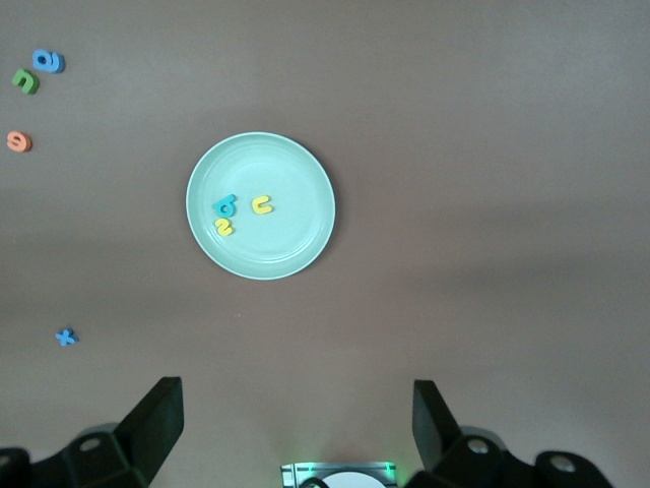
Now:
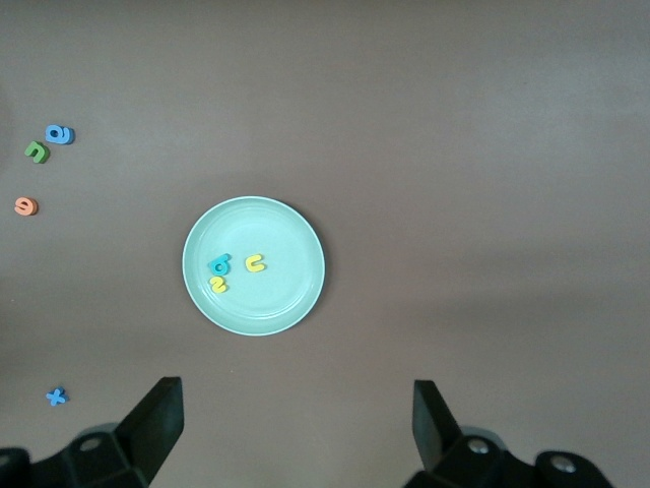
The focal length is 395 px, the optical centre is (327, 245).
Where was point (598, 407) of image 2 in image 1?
[608, 355]
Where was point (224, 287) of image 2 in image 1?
[230, 229]
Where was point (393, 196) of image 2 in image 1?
[410, 134]
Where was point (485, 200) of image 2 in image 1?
[509, 140]
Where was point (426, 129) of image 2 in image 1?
[448, 59]
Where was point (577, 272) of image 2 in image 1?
[601, 219]
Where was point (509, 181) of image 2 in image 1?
[536, 119]
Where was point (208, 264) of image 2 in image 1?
[213, 206]
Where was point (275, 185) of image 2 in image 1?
[283, 120]
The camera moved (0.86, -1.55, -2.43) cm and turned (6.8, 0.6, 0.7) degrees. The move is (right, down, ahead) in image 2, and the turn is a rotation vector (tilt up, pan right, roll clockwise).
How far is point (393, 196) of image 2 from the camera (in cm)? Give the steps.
In image 1: (410, 134)
Lens distortion: small
Corrected for the turn = (410, 134) rotated by (-6.8, -0.6, -0.7) degrees = (403, 182)
Shift in y = 182 − 196 = -14 px
Pixels from centre = 182 − 245 = -63 px
Depth = (focal length × move down − pixels from centre × move ahead) ÷ shift = (395 × (-1.55) − (-63) × (-2.43)) ÷ (-14) = (-612.25 − 153.09) ÷ (-14) = -765.34 ÷ (-14) = 54.7 cm
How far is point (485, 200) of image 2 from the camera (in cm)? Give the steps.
In image 1: (509, 140)
Lens distortion: small
Corrected for the turn = (509, 140) rotated by (-6.8, -0.6, -0.7) degrees = (499, 187)
Shift in x = 499 − 485 = 14 px
Pixels from centre = 499 − 327 = 172 px
Depth = (focal length × move right − pixels from centre × move ahead) ÷ shift = (395 × 0.86 − 172 × (-2.43)) ÷ 14 = (339.7 − (-417.96)) ÷ 14 = 757.66 ÷ 14 = 54.1 cm
